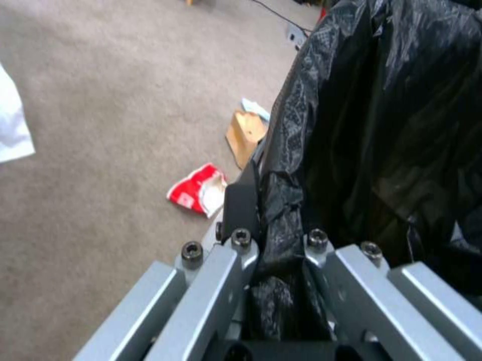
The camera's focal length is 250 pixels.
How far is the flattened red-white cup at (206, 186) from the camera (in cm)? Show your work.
Real size: about 12.6 cm
Edges: (184, 208), (222, 173)
Apparent size = sqrt((222 - 184)^2 + (208 - 173)^2) = 52 px
Distance from the camera = focal length * real size / apparent size = 250 * 12.6 / 52 = 60.6 cm
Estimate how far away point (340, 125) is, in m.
0.17
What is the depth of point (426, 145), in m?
0.18
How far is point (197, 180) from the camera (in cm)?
63.6
